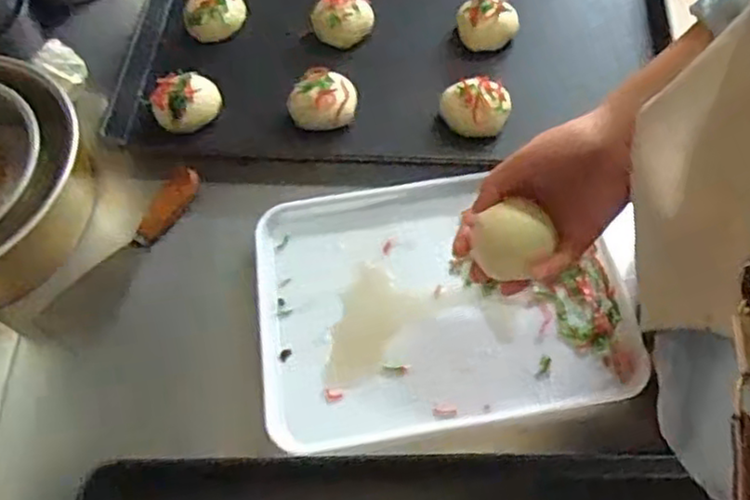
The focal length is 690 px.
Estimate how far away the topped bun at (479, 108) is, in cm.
71.0
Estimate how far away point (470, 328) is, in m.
0.607
